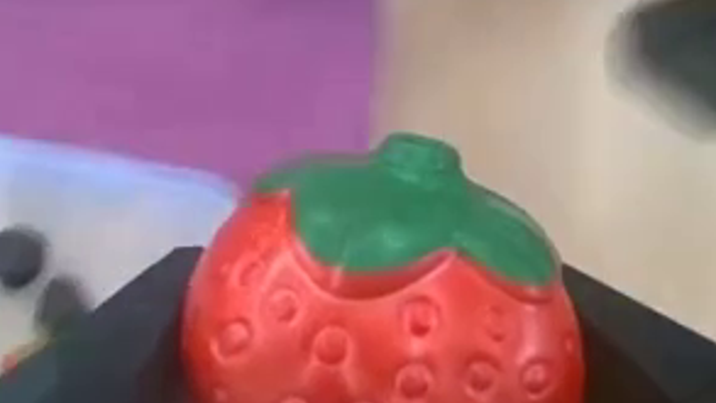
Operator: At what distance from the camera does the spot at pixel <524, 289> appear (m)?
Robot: 0.079 metres
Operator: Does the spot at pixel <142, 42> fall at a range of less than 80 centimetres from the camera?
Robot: yep
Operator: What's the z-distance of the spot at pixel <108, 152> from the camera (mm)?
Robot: 336 millimetres
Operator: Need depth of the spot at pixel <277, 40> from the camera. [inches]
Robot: 14.2 inches
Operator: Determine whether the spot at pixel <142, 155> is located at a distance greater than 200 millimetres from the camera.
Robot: yep
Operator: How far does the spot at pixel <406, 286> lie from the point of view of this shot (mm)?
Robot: 75 millimetres
